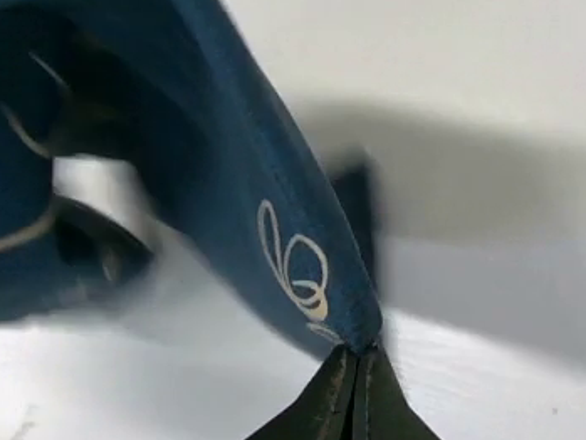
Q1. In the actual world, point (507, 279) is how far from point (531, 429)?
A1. 9.5 centimeters

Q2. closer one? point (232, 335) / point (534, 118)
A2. point (534, 118)

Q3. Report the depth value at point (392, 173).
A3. 44.3 centimeters

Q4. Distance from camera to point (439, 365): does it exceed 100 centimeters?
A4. no

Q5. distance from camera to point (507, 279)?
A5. 40.3 centimeters

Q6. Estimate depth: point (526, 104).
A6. 40.7 centimeters

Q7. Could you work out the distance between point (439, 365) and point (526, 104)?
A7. 17.6 centimeters

